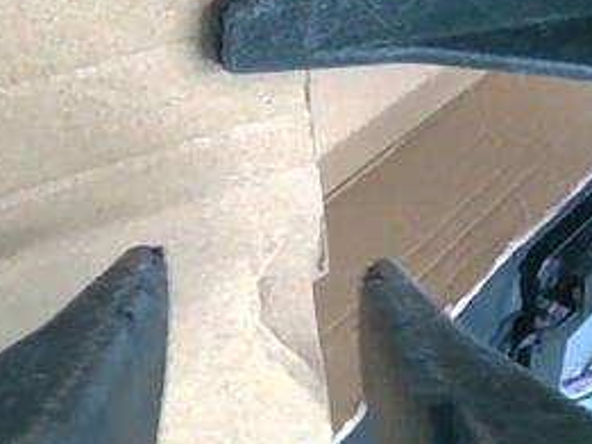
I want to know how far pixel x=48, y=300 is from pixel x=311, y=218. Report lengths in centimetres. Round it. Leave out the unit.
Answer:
5
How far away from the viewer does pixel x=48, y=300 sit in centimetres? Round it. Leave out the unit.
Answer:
17
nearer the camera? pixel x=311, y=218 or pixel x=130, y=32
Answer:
pixel x=130, y=32
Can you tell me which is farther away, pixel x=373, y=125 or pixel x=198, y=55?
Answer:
pixel x=373, y=125
